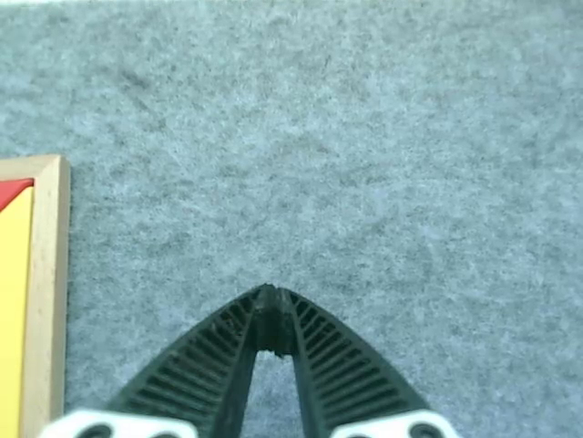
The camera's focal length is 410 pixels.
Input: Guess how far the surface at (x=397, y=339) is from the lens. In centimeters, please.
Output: 15.0 centimeters
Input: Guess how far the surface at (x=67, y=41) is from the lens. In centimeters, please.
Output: 18.4 centimeters
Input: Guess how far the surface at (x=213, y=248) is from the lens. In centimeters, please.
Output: 15.8 centimeters
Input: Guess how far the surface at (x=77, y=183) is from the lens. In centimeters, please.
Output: 16.5 centimeters
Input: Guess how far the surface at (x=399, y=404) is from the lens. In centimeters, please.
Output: 8.2 centimeters
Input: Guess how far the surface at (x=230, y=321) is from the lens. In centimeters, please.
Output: 10.8 centimeters
